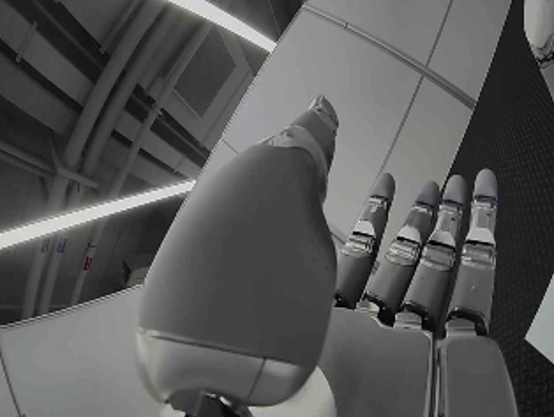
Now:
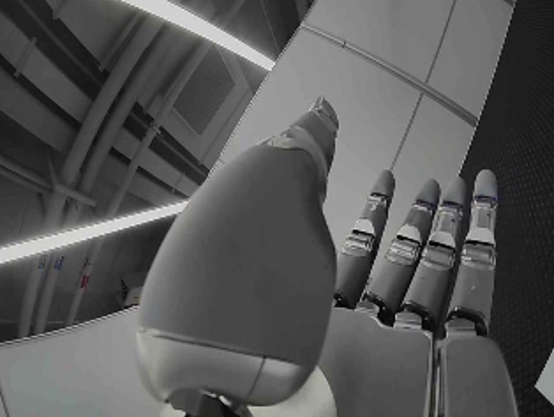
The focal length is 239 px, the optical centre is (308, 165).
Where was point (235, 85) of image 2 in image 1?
[236, 66]
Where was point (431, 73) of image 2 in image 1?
[432, 56]
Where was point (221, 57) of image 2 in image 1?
[222, 38]
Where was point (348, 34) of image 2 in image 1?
[349, 16]
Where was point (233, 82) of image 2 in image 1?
[234, 63]
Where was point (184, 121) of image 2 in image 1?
[185, 102]
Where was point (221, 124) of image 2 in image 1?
[222, 105]
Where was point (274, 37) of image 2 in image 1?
[275, 18]
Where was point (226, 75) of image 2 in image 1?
[227, 55]
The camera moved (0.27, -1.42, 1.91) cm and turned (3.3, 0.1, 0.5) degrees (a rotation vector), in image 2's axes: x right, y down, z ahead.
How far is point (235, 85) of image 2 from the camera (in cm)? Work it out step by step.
In image 1: (236, 66)
Lens distortion: too large to triangulate
Depth by eye ~ 310.2 cm
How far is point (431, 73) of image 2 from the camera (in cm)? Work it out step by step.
In image 1: (432, 56)
Lens distortion: too large to triangulate
Depth by eye ~ 117.0 cm
